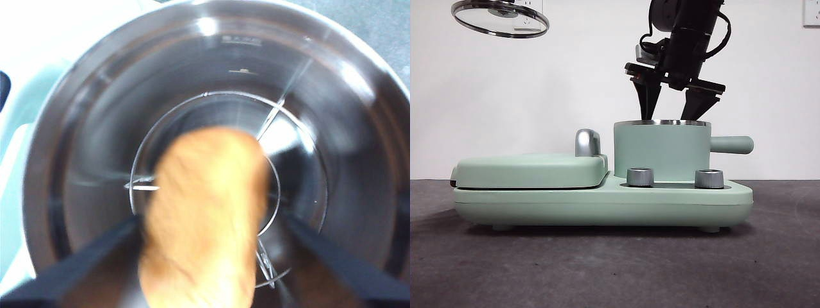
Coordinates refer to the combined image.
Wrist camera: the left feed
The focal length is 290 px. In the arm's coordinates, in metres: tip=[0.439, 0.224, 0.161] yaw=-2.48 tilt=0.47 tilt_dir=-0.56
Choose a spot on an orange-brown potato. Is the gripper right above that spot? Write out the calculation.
Orange-brown potato: at (205, 212)
Going straight down, the gripper lands at: (212, 222)
Gap right in the image ≈ 0.000 m
Gap up in the image ≈ 0.006 m
Image right, in the arm's axes = (cos(yaw), sin(yaw)) = (cos(-2.48), sin(-2.48)) = (-0.789, -0.614)
Image up, in the arm's axes = (-sin(yaw), cos(yaw)) = (0.614, -0.789)
Move = gap right · image right + gap up · image up = 0.000 · (-0.789, -0.614) + 0.006 · (0.614, -0.789) = (0.004, -0.005) m
Target = tip + move = (0.439, 0.224) + (0.004, -0.005) = (0.443, 0.219) m
Length of the move = √(0.004² + (-0.005)²) = 0.006 m
Lined up (within 0.02 m)? 0.006 < 0.02, so yes
